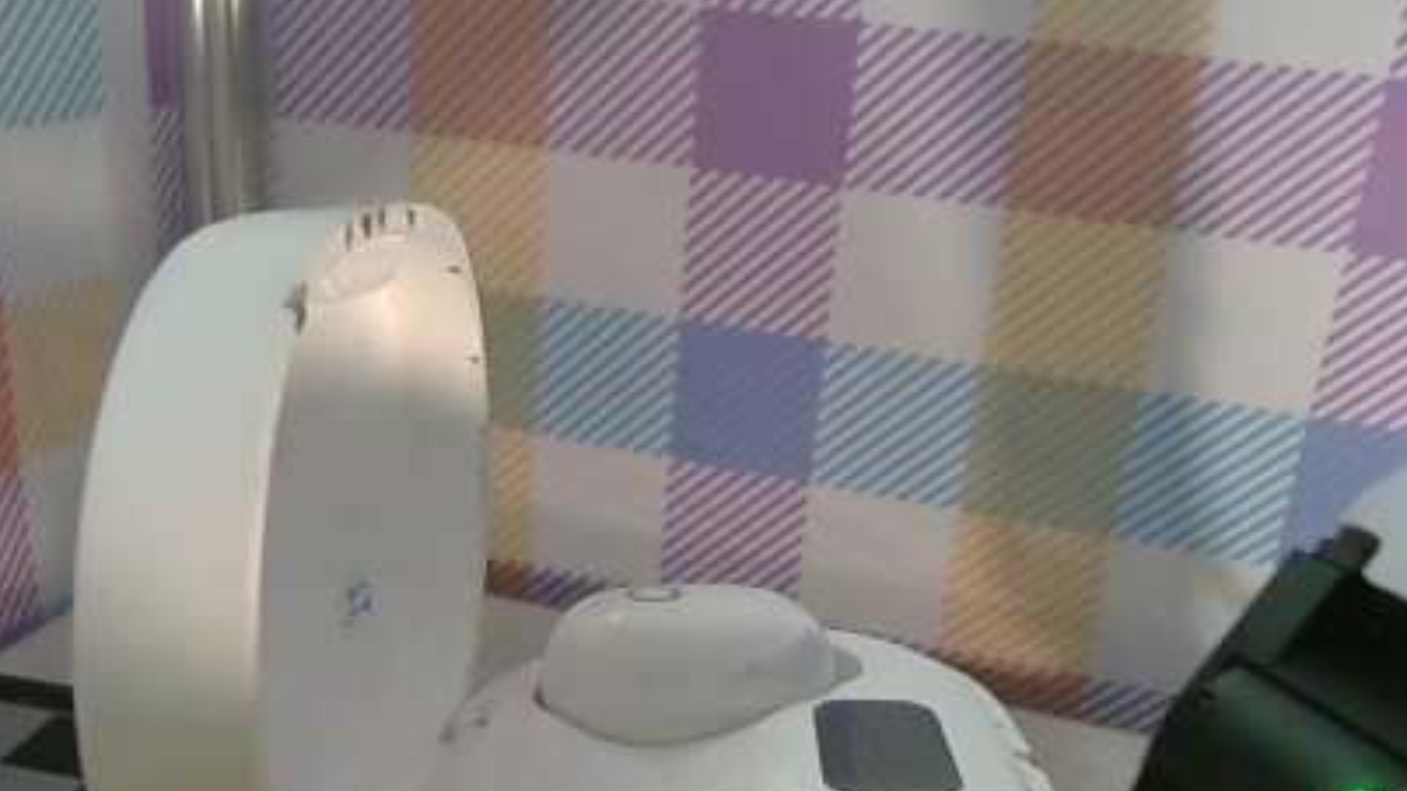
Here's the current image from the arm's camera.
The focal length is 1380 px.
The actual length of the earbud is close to 1.9 cm.
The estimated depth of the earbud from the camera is 8.9 cm.
